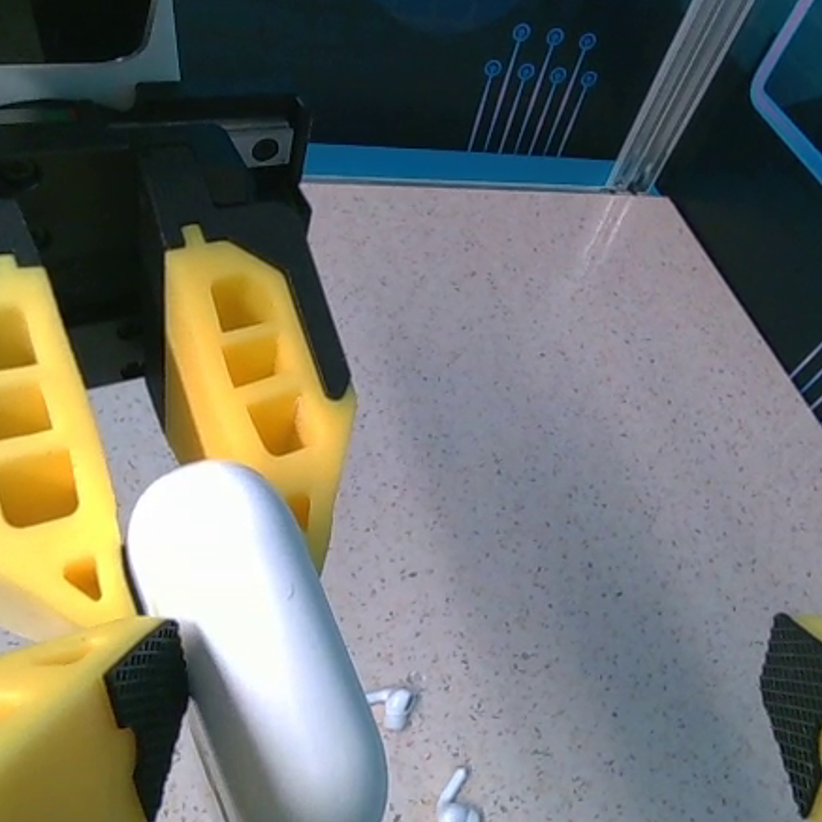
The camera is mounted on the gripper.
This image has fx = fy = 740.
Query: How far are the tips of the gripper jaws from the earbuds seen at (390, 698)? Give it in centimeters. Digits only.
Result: 34.5
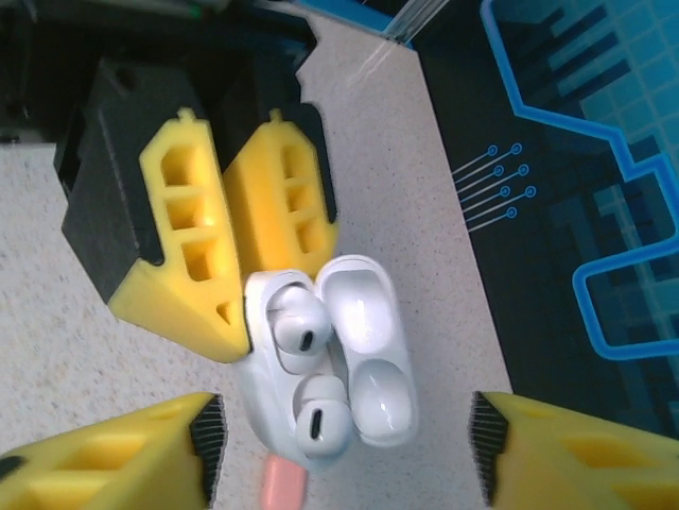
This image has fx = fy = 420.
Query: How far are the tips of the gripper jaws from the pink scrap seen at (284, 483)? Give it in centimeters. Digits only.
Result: 36.2
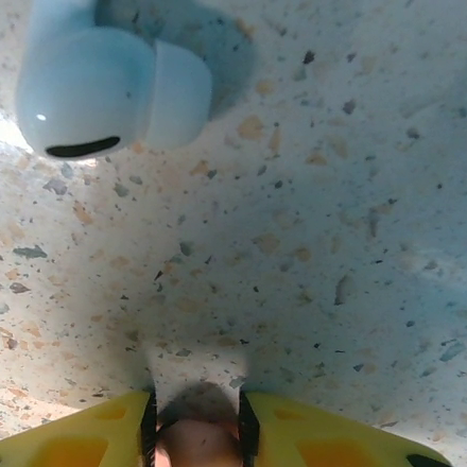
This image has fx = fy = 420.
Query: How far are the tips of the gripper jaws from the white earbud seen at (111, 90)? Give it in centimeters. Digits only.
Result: 7.2
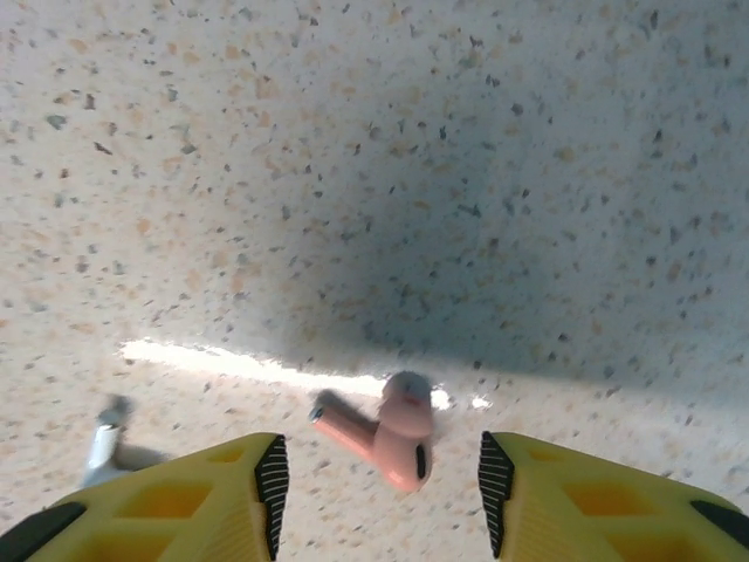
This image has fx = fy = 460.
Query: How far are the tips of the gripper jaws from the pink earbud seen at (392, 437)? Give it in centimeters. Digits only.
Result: 2.3
